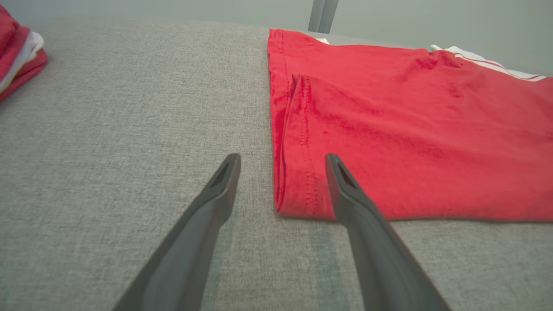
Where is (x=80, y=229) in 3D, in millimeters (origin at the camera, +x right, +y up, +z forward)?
(-98, -41, 99)

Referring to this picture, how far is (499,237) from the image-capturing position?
0.122m

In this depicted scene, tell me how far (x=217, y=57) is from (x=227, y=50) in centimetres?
2.1

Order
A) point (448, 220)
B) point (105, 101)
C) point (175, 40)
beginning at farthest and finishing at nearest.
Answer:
point (175, 40) > point (105, 101) > point (448, 220)

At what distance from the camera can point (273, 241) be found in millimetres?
107

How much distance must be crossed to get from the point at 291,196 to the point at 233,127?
0.071m

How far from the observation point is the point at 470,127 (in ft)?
0.595

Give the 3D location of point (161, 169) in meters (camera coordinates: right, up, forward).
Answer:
(-0.069, -0.013, 0.124)

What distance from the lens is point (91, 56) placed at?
19.4 centimetres

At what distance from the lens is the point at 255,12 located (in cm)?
57.3

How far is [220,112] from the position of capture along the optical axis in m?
0.160

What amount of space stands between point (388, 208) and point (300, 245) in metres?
0.056

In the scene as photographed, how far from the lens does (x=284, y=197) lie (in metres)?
0.109

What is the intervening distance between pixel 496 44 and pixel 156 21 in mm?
1009

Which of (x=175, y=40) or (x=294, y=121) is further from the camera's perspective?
(x=175, y=40)

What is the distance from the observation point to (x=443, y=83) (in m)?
0.226

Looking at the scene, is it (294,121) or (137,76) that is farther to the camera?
(137,76)

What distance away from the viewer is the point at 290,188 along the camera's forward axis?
11.1cm

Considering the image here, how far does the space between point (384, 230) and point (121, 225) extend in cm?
11.9

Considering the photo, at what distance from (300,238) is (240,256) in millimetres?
32

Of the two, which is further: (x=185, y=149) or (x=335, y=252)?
(x=185, y=149)

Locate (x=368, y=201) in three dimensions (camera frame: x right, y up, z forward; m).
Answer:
(0.033, -0.020, 0.077)

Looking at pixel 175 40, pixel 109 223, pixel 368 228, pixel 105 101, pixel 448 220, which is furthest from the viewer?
pixel 175 40
